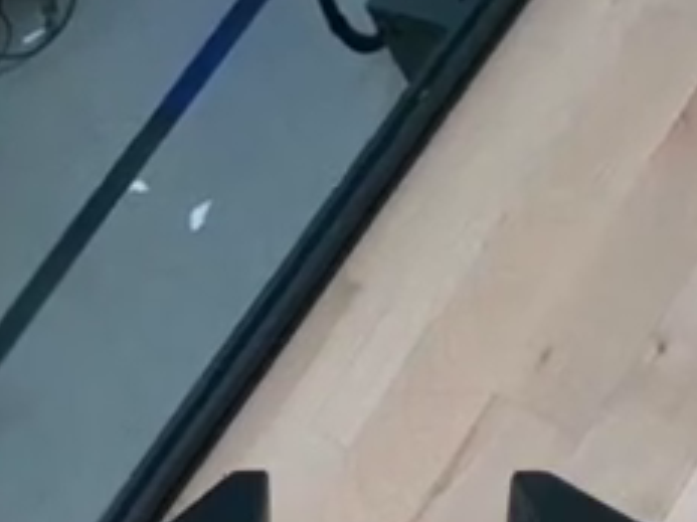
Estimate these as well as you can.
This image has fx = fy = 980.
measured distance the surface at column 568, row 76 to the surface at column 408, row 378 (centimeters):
18
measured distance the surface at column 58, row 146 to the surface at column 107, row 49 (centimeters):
23
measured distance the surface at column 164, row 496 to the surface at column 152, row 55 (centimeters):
162
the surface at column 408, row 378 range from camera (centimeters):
48
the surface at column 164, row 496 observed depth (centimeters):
49
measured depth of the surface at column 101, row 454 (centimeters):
160
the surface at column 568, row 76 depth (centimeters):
53
